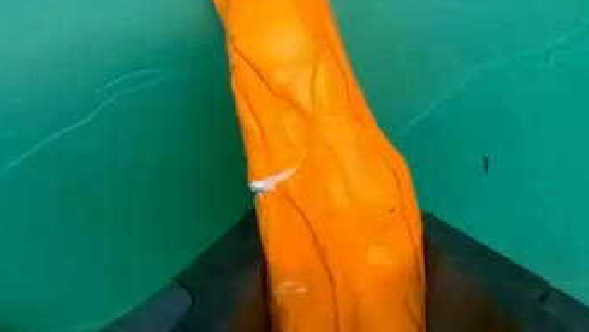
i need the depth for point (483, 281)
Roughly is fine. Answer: Around 8 cm.
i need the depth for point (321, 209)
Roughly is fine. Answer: Around 9 cm.
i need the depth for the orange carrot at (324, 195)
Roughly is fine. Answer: Around 9 cm.
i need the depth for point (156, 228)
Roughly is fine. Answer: Around 11 cm.
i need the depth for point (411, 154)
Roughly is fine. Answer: Around 12 cm.
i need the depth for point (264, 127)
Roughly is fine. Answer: Around 9 cm.
